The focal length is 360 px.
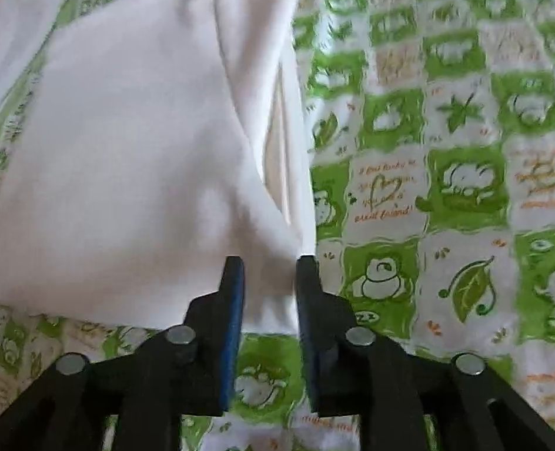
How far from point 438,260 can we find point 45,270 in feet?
0.651

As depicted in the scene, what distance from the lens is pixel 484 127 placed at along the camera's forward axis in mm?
155

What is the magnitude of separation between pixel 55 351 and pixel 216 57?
0.227 meters

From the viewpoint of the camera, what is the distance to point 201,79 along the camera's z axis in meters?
0.209

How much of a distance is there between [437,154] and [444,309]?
7.6 centimetres

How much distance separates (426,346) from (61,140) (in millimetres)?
245

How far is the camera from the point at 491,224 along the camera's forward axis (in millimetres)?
134

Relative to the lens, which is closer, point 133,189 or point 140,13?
point 133,189

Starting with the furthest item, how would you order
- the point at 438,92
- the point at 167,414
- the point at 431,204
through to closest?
the point at 438,92
the point at 431,204
the point at 167,414

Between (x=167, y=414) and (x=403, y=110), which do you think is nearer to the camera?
(x=167, y=414)

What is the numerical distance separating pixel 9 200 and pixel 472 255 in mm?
272

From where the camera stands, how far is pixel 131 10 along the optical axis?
25.2 cm

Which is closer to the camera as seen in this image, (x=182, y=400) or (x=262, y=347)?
(x=182, y=400)

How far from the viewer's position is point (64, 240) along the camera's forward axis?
0.177 meters

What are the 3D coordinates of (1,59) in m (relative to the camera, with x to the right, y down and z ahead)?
(-0.523, -0.291, 0.477)

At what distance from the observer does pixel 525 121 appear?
0.144 meters

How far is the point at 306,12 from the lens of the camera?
0.860 ft

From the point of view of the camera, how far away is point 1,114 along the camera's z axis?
0.428 metres

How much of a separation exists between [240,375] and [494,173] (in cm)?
14.9

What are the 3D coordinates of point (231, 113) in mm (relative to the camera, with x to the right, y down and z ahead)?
(-25, -61, 190)

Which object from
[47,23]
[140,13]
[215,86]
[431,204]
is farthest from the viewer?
[47,23]

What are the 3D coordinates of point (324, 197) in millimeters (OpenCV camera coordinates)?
(25, -15, 194)

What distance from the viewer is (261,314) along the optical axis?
14.5 cm
